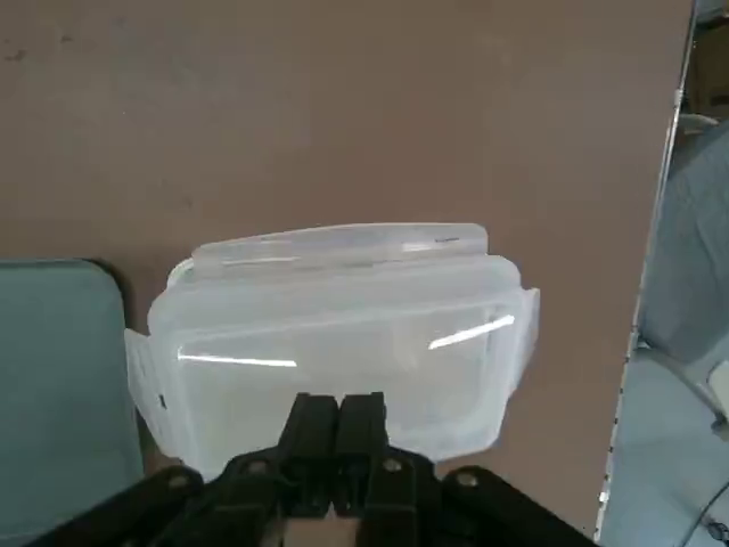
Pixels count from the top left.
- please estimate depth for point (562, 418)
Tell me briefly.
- Looks like 0.506 m.
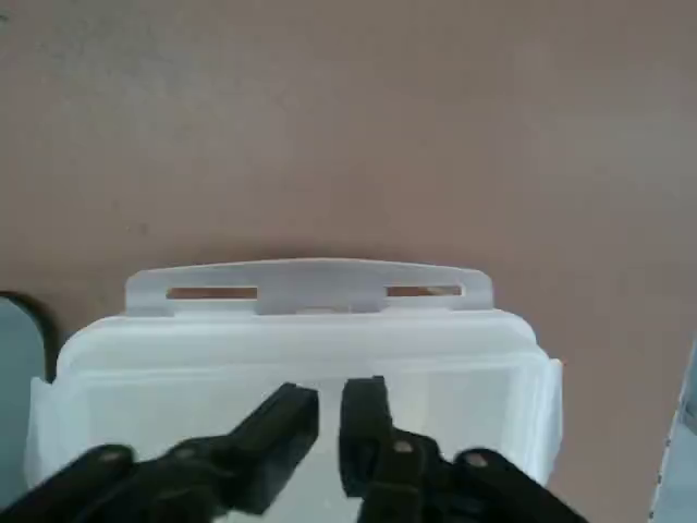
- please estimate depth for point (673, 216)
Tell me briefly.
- Looks like 0.354 m.
